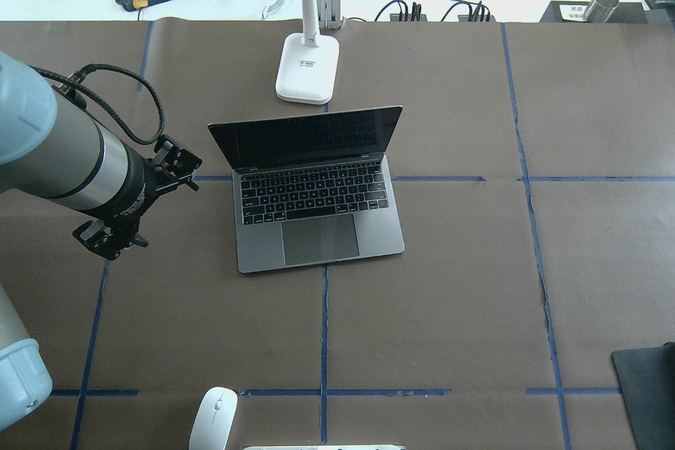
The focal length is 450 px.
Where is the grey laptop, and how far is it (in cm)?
(274, 163), 89.5 cm
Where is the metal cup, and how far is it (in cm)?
(600, 11), 107.9 cm
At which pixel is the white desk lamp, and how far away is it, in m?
(307, 71), 0.965 m
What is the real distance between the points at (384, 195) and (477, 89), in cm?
33.5
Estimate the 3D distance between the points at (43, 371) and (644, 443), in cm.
85.3
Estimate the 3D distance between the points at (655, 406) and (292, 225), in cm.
69.3
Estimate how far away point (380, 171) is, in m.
0.89
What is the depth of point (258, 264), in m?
0.83
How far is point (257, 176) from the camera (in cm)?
89.0
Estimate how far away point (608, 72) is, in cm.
99.0
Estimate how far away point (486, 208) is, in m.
0.88
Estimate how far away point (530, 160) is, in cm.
91.4
